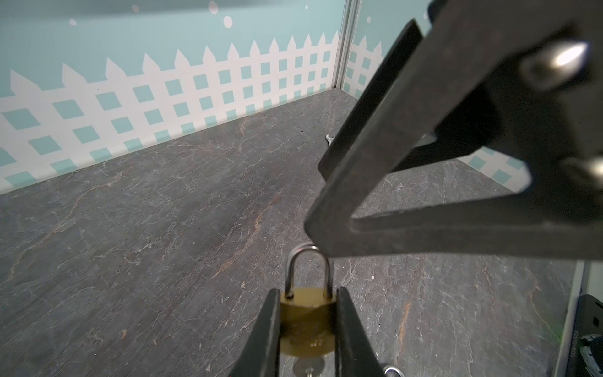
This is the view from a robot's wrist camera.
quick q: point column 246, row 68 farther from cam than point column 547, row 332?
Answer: yep
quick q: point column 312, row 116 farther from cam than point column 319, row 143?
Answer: yep
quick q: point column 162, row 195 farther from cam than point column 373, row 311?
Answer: yep
